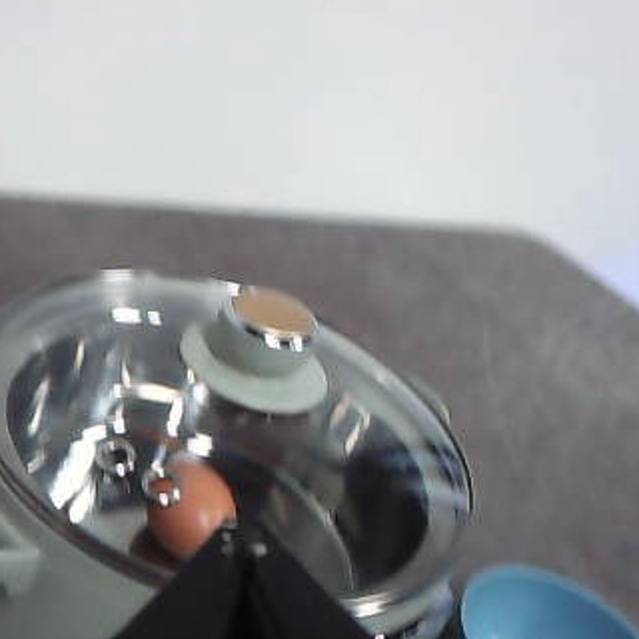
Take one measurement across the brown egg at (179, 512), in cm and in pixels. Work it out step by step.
True span ≈ 4.5 cm
Opposite edges: (154, 536), (221, 476)
Span in the image = √((221 − 154)² + (536 − 476)²) = 90 px
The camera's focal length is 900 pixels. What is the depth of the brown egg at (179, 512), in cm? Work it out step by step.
Distance = focal length × true span / span in the image = 900 × 4.5 / 90 = 45.0 cm
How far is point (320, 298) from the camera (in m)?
0.866
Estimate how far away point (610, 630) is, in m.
0.501
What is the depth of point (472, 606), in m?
0.499
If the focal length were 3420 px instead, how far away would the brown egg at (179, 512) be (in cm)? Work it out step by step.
Distance = focal length × true span / span in the image = 3420 × 4.5 / 90 = 171.0 cm
